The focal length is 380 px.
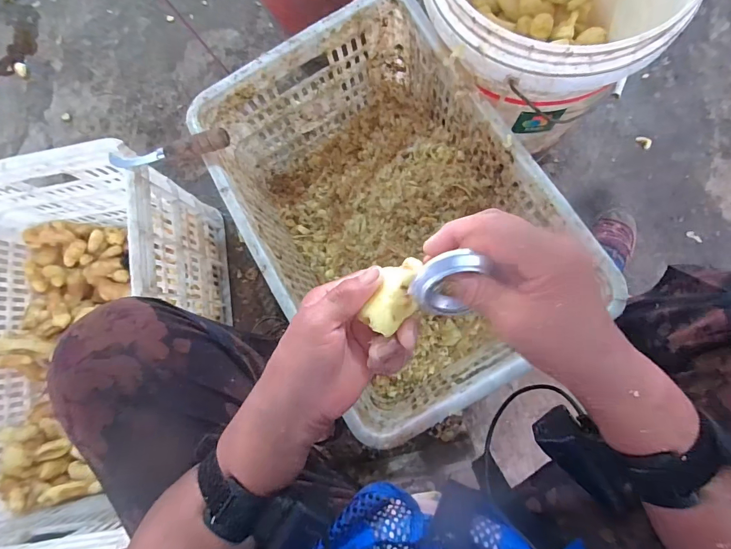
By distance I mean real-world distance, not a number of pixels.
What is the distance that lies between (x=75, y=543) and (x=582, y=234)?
28.15 inches

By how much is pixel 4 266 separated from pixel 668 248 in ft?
3.99

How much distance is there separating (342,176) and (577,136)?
0.49 metres

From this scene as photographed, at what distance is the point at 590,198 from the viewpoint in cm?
73.8

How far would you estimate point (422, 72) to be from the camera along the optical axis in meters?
0.57

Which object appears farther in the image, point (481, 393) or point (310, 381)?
point (481, 393)

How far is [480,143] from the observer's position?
1.737 ft

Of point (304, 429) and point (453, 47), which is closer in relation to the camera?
point (304, 429)

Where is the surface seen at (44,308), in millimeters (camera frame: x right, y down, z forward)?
(-586, 60, 689)

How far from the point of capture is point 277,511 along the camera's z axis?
0.953 ft

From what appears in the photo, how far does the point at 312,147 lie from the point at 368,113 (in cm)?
13.1

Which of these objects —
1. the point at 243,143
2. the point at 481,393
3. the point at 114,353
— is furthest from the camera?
the point at 243,143

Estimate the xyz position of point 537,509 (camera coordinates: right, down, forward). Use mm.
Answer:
(168, 228, 377)

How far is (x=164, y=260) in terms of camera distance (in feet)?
1.85

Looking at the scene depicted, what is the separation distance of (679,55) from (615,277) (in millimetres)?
648

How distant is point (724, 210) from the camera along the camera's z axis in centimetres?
72.6

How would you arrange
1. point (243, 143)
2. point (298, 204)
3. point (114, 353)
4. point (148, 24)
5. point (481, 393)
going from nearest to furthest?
point (114, 353) → point (481, 393) → point (243, 143) → point (298, 204) → point (148, 24)

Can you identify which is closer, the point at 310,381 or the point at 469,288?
the point at 469,288

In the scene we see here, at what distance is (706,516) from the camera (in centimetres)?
22.7

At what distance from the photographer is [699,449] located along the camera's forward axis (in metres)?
0.22

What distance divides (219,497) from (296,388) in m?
0.10

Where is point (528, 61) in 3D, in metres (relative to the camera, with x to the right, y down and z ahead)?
(0.176, -0.230, 0.398)

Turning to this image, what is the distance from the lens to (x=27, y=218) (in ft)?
2.23
